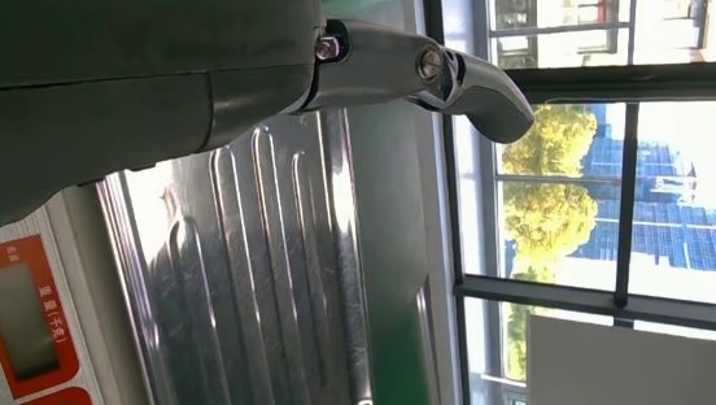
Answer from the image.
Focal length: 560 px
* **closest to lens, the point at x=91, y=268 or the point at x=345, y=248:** point at x=91, y=268
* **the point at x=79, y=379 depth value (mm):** 230
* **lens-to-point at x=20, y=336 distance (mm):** 212
